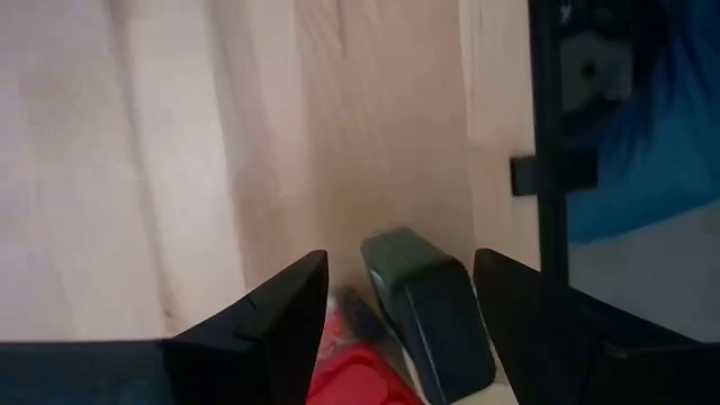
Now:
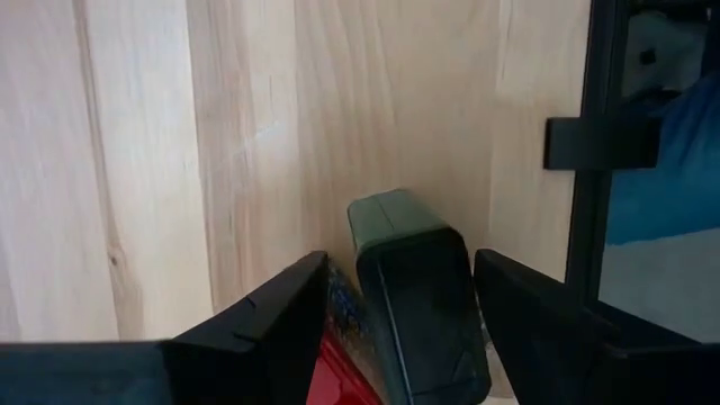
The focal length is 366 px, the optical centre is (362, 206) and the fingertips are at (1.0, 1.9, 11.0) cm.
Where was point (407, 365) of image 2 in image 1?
[436, 363]
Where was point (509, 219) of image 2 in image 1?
[490, 239]
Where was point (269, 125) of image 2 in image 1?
[290, 185]
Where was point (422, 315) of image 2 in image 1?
[443, 324]
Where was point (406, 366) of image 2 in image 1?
[435, 364]
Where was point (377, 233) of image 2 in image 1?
[400, 268]
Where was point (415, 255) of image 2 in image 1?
[433, 281]
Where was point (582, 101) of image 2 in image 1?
[535, 139]
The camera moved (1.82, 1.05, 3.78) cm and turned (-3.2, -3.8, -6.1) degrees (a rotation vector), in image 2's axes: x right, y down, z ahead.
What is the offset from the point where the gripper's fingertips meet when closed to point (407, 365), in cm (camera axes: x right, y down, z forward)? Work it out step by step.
Match in image 1: (436, 363)
Lens distortion: small
With the camera's turn undone = (436, 363) rotated by (3.2, 3.8, 6.1) degrees = (444, 349)
Disparity in x = 444 - 407 = 37 px
Pixels from centre = 444 - 362 = 82 px
Depth = (focal length * move right - pixels from centre * move ahead) / disparity = (366 * 1.82 - 82 * 3.78) / 37 = (666.12 - 309.96) / 37 = 356.16 / 37 = 9.6 cm
Right of the camera = (x - centre x) * depth / focal length = (407 - 362) * 9.6 / 366 = 1.2 cm
Down from the camera = (y - centre y) * depth / focal length = (365 - 206) * 9.6 / 366 = 4.2 cm
Offset = (right, down, depth) - fingertips = (1.2, 4.2, 9.6) - (1.0, 1.9, 11.0) = (0.2, 2.3, -1.4) cm
Would the fingertips close on that exact spot? maybe
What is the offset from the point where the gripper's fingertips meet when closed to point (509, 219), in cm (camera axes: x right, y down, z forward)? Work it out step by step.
Match in image 1: (490, 239)
Lens distortion: small
With the camera's turn undone = (490, 239) rotated by (3.2, 3.8, 6.1) degrees = (514, 234)
Disparity in y = 234 - 219 = 15 px
Pixels from centre = 234 - 206 = 28 px
Depth = (focal length * move down - pixels from centre * move ahead) / disparity = (366 * 1.05 - 28 * 3.78) / 15 = (384.3 - 105.84) / 15 = 278.46 / 15 = 18.6 cm
Right of the camera = (x - centre x) * depth / focal length = (509 - 362) * 18.6 / 366 = 7.5 cm
Down from the camera = (y - centre y) * depth / focal length = (219 - 206) * 18.6 / 366 = 0.7 cm
Offset = (right, down, depth) - fingertips = (7.5, 0.7, 18.6) - (1.0, 1.9, 11.0) = (6.5, -1.2, 7.6) cm
Would the fingertips close on that exact spot? no
